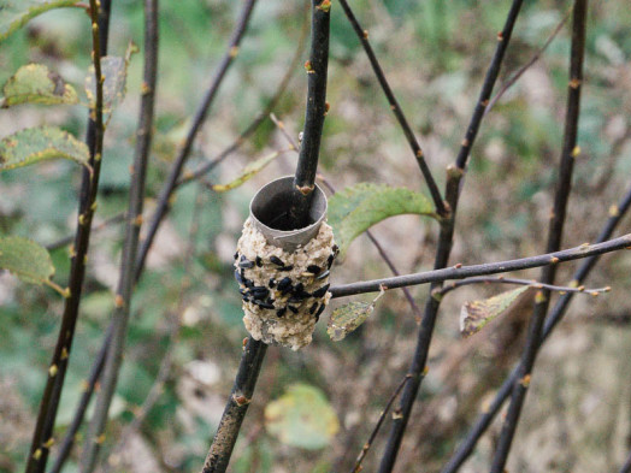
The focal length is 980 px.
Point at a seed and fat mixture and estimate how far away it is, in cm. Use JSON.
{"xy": [283, 285], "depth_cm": 55.0}
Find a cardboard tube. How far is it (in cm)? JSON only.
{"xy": [278, 210], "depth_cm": 57.0}
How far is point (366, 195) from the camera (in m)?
0.66
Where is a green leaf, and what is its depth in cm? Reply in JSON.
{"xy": [371, 208], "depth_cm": 65.0}
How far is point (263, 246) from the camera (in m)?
0.55
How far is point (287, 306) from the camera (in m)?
0.56
